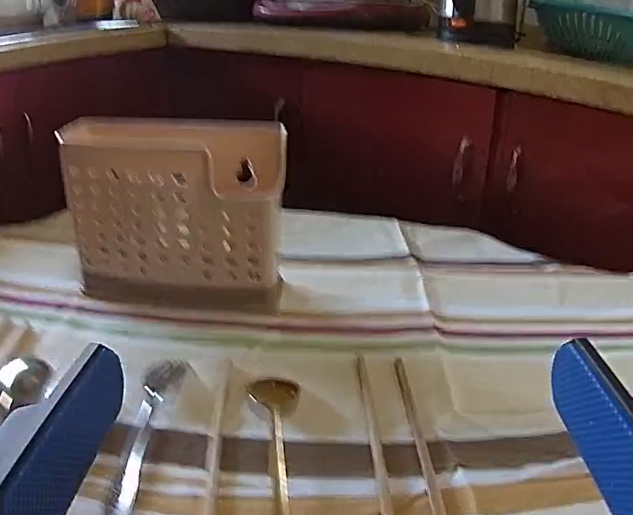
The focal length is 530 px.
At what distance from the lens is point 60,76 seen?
2.852ft

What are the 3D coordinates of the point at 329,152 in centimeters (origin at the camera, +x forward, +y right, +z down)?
(92.2, 2.3, -18.5)

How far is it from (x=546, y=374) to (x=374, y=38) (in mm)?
654

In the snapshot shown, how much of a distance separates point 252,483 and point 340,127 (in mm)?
698

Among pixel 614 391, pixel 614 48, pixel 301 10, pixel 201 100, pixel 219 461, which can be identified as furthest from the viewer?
pixel 201 100

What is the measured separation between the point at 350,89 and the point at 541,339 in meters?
0.567

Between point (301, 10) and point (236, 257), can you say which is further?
point (301, 10)

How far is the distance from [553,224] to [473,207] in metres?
0.130

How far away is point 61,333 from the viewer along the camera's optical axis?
1.334ft

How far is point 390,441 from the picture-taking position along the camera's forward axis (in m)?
0.328

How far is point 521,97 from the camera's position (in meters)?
0.691

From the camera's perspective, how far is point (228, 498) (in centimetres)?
28.4

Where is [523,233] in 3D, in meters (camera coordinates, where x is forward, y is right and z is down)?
(0.774, 0.318, -0.032)

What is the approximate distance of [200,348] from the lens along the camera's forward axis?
1.331 ft

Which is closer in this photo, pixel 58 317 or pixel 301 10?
pixel 58 317

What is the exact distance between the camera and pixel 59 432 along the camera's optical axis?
8.7cm

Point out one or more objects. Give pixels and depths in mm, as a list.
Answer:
- beige perforated plastic caddy (177, 211): 413 mm
- fork (138, 446): 311 mm

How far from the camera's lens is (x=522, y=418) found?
1.126ft
